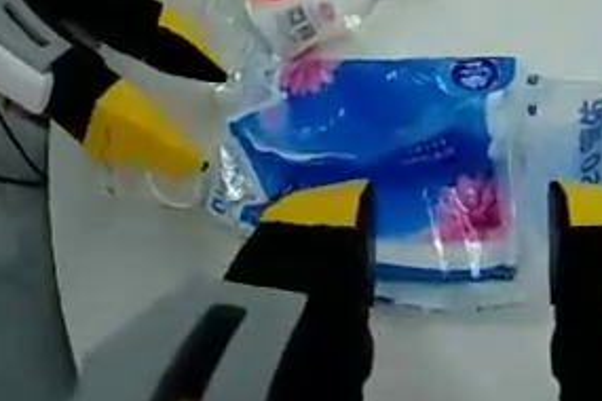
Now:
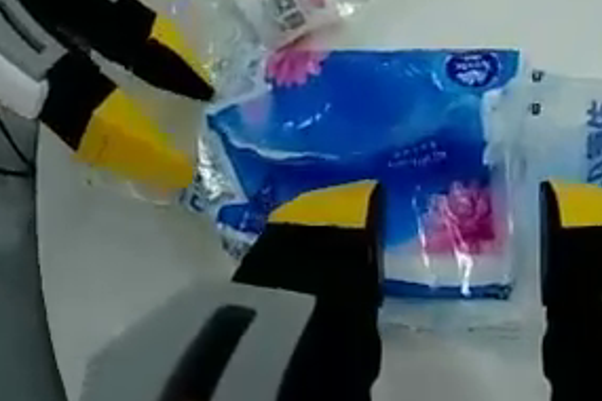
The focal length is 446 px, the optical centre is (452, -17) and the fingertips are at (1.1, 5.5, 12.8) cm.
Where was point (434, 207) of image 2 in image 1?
[444, 199]
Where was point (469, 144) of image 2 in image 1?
[476, 140]
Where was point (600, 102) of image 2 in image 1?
[591, 101]
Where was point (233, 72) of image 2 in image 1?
[249, 82]
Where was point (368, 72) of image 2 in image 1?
[379, 80]
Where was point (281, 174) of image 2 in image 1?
[302, 174]
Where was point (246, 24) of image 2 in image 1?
[259, 37]
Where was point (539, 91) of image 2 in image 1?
[535, 94]
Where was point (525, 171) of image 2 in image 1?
[524, 166]
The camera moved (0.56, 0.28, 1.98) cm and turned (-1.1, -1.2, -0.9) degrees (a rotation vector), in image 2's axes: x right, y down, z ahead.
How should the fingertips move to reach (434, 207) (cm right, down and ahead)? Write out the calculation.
In image 1: (444, 199)
Lens distortion: significant, but it mostly cancels in the depth
Corrected for the turn = (444, 199) rotated by (1.1, 1.2, 0.9) degrees = (450, 188)
Parallax in y = 188 - 207 = -19 px
Pixels from centre = 188 - (-17) = 205 px
Depth = (focal length · move down - pixels from centre · move ahead) / parallax = (446 · 0.28 - 205 · 1.98) / (-19) = (124.88 - 405.9) / (-19) = -281.02 / (-19) = 14.8 cm
Right of the camera ≈ -0.7 cm
Down from the camera ≈ 8.2 cm
Offset = (right, down, depth) - fingertips = (-0.7, 8.2, 14.8) - (1.1, 5.5, 12.8) = (-1.8, 2.7, 2.0) cm
If I closed now, would that point be between the fingertips? no
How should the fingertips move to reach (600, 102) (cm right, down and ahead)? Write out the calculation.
In image 1: (591, 101)
Lens distortion: too large to triangulate
Depth by eye ≈ 17.8 cm
Right of the camera ≈ 6.3 cm
Down from the camera ≈ 5.1 cm
Offset = (right, down, depth) - fingertips = (6.3, 5.1, 17.8) - (1.1, 5.5, 12.8) = (5.2, -0.4, 5.0) cm
If I closed now, would that point be between the fingertips? no
